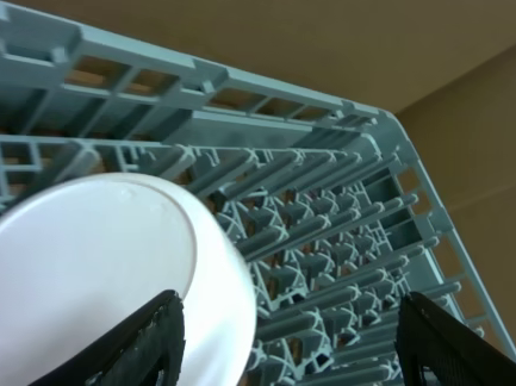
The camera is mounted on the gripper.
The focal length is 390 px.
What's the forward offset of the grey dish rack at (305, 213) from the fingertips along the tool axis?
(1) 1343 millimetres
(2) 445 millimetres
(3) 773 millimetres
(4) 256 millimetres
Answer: 4
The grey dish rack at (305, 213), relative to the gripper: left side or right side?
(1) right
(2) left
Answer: 1
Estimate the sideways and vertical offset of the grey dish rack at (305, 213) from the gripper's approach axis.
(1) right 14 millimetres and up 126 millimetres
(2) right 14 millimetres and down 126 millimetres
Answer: 2
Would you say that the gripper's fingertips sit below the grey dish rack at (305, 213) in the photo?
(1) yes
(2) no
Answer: 1
